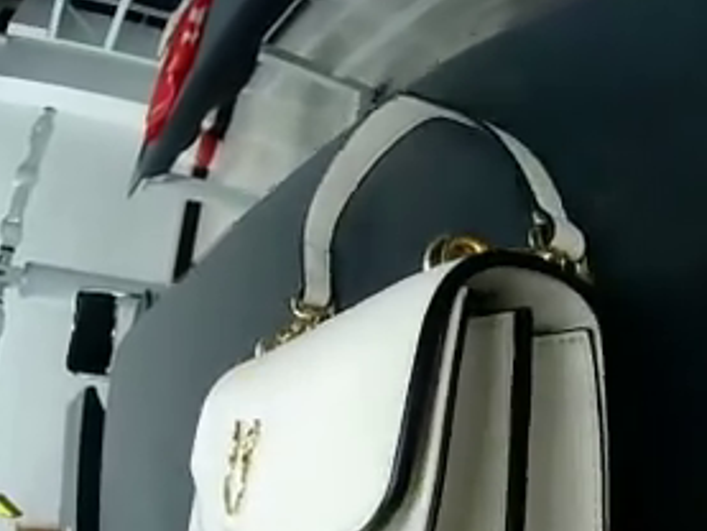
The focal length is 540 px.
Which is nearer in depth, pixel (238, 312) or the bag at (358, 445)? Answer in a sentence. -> When pixel (238, 312) and the bag at (358, 445) are compared by distance to the camera, the closer is the bag at (358, 445).
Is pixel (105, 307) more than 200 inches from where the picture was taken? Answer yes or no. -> No
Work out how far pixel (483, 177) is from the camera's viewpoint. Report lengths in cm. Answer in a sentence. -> Pixel (483, 177) lies at roughly 21 centimeters from the camera.
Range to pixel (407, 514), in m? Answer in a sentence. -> From the viewpoint of this photo, pixel (407, 514) is 0.10 meters away.
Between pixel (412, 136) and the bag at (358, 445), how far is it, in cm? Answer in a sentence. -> The segment joining the bag at (358, 445) and pixel (412, 136) has a length of 18 centimeters.
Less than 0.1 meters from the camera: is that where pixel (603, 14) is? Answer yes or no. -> No
